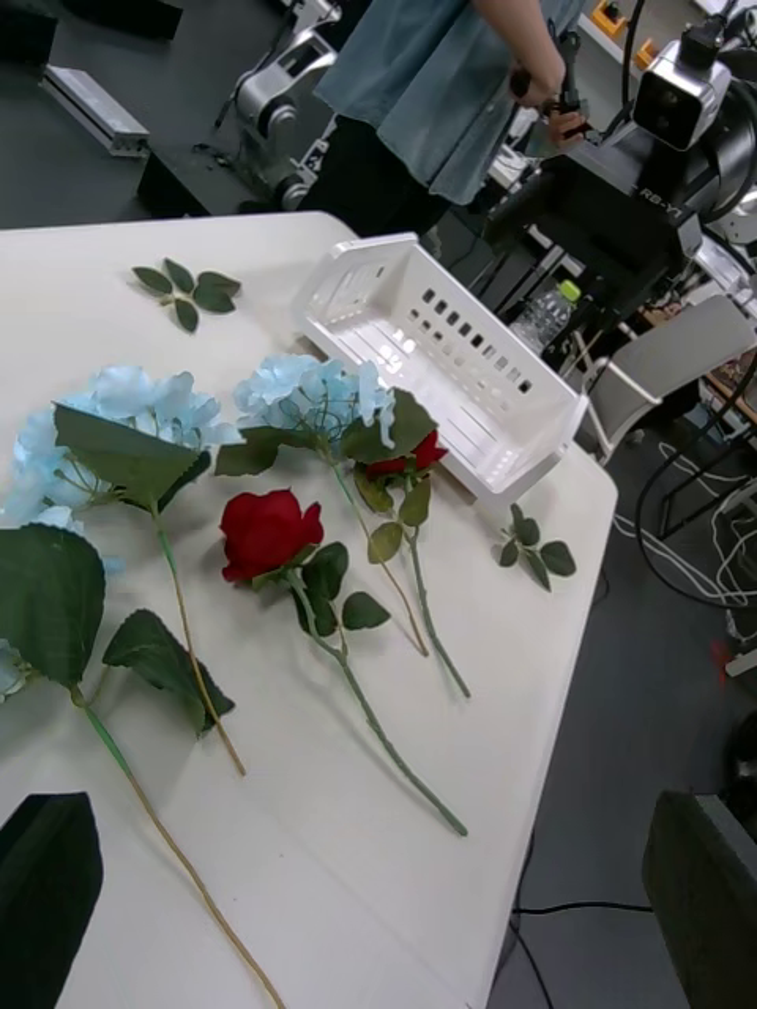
1. The camera defines the axes x right, y down, z forward. What's the position of the deep-red fabric rose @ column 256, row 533 relative to it in meters?
-0.090, 0.022, 0.473
